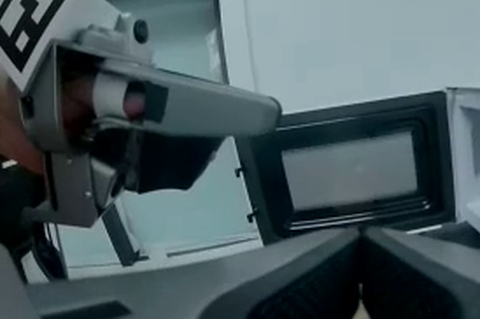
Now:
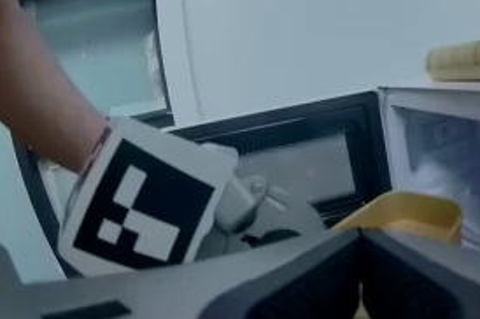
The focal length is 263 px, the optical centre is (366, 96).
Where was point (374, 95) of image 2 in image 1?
[441, 95]
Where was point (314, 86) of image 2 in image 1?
[369, 86]
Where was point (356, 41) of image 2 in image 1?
[412, 42]
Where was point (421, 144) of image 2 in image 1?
out of view
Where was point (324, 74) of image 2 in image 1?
[380, 74]
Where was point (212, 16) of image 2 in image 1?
[273, 16]
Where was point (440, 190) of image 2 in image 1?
out of view
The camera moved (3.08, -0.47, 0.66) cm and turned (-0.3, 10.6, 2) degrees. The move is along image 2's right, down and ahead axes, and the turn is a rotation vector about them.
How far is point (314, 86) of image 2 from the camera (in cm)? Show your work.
Match in image 1: (369, 86)
Lens distortion: small
Corrected for the turn = (369, 86) rotated by (0.3, -10.6, -2) degrees = (320, 85)
Shift in x = 320 − 314 = 6 px, too small to triangulate
Estimated depth ≈ 132.8 cm
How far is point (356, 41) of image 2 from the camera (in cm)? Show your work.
Match in image 1: (412, 42)
Lens distortion: small
Corrected for the turn = (412, 42) rotated by (0.3, -10.6, -2) degrees = (361, 41)
Shift in x = 361 − 356 = 5 px, too small to triangulate
Estimated depth ≈ 144.6 cm
